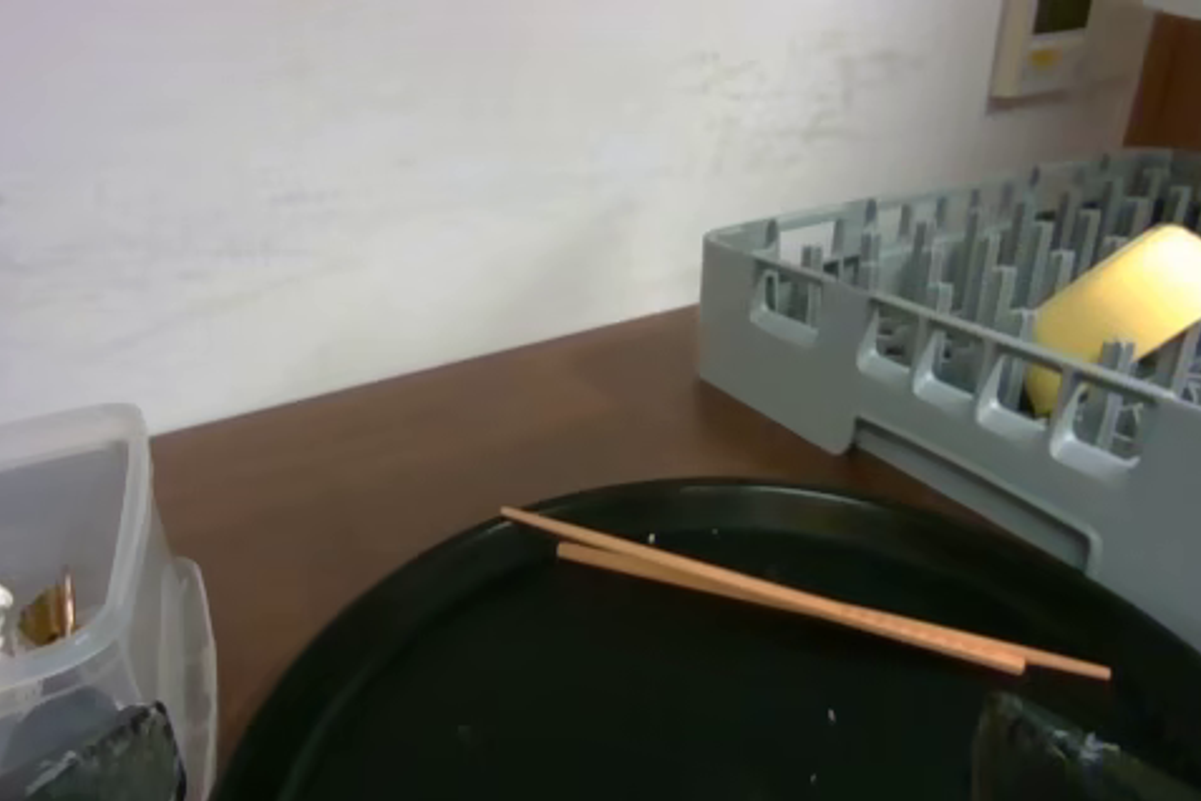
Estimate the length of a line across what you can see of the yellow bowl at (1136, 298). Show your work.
Real span ≈ 5.1 cm
Opposite edges: (1111, 257), (1169, 340)
Span in the image = √((1169 − 1111)² + (340 − 257)²) = 101 px
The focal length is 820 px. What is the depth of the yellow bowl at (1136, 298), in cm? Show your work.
Depth = focal length × real span ÷ span in the image = 820 × 5.1 ÷ 101 = 41.4 cm
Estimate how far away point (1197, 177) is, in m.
0.690
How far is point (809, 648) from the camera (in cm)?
34.8
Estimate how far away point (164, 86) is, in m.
0.495
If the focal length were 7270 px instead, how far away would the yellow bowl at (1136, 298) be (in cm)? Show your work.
Depth = focal length × real span ÷ span in the image = 7270 × 5.1 ÷ 101 = 367.1 cm
